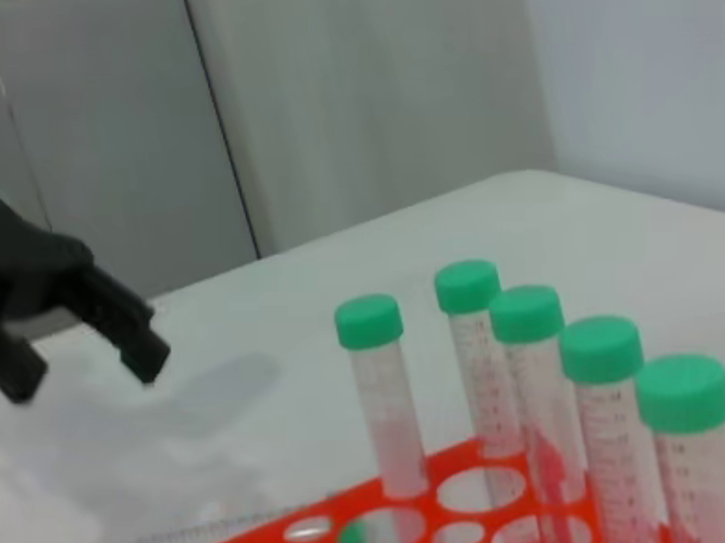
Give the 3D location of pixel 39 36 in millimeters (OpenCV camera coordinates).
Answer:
(-573, -419, 1967)

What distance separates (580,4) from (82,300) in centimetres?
47.8

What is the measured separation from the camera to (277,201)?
205.2cm

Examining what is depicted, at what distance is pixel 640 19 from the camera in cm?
78.2

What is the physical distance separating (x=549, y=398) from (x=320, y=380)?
34.3cm

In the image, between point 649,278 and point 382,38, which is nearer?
point 649,278

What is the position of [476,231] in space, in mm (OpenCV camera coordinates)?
(88, -31, 874)

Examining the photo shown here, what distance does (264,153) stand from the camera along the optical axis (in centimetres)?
201.1

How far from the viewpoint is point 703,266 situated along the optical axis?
69.9cm

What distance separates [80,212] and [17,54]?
1.046ft

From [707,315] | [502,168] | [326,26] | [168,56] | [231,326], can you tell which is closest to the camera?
[707,315]

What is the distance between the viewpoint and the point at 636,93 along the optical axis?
2.674 feet

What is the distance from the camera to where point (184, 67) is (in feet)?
6.916

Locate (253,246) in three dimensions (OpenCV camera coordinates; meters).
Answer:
(-0.221, -0.051, 2.275)

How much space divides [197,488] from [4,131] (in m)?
1.553

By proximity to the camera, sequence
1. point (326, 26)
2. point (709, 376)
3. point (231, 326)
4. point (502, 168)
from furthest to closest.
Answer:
1. point (326, 26)
2. point (502, 168)
3. point (231, 326)
4. point (709, 376)

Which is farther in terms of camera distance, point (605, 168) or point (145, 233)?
point (145, 233)

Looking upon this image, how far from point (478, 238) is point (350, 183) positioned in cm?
88.3

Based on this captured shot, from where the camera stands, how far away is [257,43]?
1837 millimetres

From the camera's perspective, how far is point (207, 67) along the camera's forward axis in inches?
82.94

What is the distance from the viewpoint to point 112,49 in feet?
6.670

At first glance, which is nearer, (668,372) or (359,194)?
(668,372)

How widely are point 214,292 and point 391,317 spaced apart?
0.522 meters
